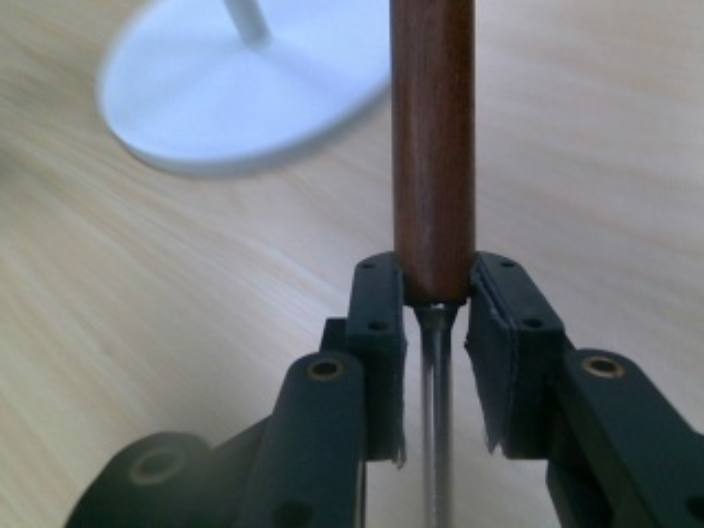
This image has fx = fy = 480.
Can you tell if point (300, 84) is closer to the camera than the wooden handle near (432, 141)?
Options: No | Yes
No
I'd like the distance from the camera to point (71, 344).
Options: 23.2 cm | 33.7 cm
23.2 cm
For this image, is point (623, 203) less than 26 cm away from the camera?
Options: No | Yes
Yes
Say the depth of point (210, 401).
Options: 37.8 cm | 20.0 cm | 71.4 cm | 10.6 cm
20.0 cm
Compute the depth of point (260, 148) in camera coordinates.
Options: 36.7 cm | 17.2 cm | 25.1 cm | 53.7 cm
25.1 cm
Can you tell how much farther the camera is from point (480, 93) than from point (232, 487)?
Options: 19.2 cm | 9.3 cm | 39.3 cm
19.2 cm
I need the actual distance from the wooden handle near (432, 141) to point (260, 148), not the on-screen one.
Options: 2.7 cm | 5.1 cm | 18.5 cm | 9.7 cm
18.5 cm
